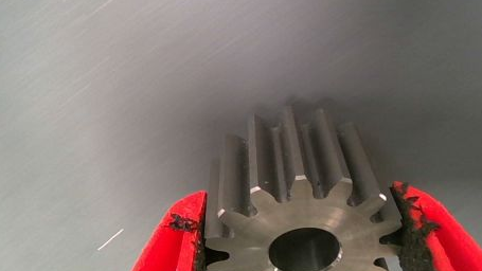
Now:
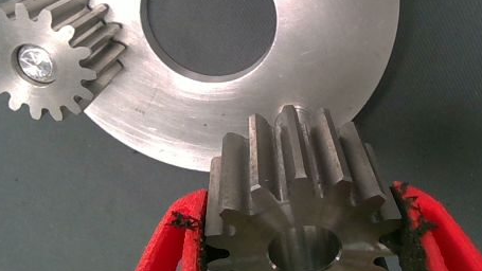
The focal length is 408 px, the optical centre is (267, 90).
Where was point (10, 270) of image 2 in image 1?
out of view
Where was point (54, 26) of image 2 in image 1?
out of view
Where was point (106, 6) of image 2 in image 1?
out of view
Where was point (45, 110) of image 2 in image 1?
out of view
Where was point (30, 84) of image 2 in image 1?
out of view
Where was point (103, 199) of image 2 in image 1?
out of view
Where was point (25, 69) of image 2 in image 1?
out of view
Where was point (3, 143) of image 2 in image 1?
out of view
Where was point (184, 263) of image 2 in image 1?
on the gripper
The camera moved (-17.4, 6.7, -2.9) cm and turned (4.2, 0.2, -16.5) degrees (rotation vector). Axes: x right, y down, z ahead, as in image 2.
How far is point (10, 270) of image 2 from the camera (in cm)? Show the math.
Match in image 1: out of view, so can't triangulate
Depth ≈ 22.8 cm
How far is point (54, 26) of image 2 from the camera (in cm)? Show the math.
Match in image 1: out of view, so can't triangulate
Depth ≈ 12.6 cm
